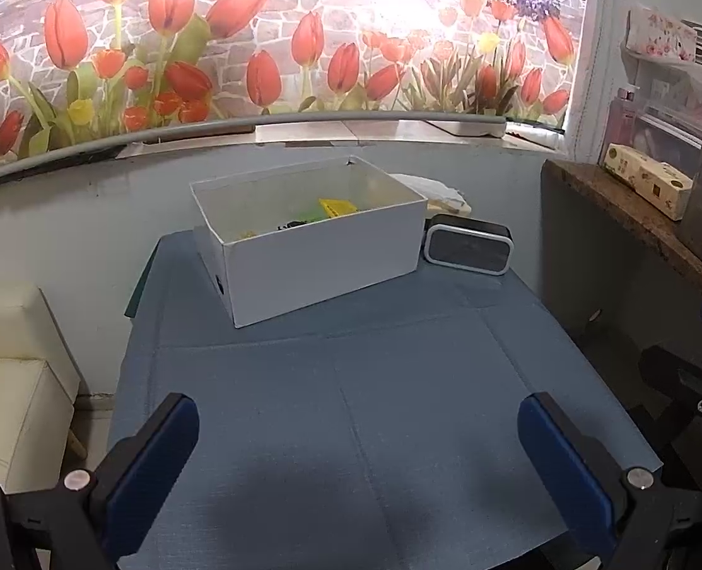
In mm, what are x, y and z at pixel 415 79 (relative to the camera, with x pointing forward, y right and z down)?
(672, 124, -399)

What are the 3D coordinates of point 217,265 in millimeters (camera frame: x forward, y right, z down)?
(448, -161, -23)

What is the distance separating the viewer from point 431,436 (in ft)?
1.166

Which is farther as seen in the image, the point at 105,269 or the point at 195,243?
the point at 105,269

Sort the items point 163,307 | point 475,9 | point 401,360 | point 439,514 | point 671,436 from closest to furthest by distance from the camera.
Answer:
point 439,514 → point 401,360 → point 163,307 → point 475,9 → point 671,436

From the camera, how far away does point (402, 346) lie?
1.500ft

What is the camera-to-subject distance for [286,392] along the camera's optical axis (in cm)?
39.2

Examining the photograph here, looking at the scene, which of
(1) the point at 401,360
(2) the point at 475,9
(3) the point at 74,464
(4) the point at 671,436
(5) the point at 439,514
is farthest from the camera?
(3) the point at 74,464

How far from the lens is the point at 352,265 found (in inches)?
20.03

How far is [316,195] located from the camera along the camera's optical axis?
0.657 meters

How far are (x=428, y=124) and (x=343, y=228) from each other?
577 millimetres

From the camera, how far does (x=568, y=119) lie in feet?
2.633

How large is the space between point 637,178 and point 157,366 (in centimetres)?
97.7

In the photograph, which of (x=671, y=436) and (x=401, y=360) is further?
(x=671, y=436)

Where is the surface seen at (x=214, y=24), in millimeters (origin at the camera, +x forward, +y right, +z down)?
(501, -226, -425)

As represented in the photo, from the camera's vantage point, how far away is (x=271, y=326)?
47.2cm

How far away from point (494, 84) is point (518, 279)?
0.455 metres

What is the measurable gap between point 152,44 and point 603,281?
1447 mm

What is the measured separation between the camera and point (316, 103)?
0.648 m

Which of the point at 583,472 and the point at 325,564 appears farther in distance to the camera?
the point at 325,564

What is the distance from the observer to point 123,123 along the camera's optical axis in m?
0.544

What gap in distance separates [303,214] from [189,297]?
0.833ft

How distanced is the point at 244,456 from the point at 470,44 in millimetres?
797
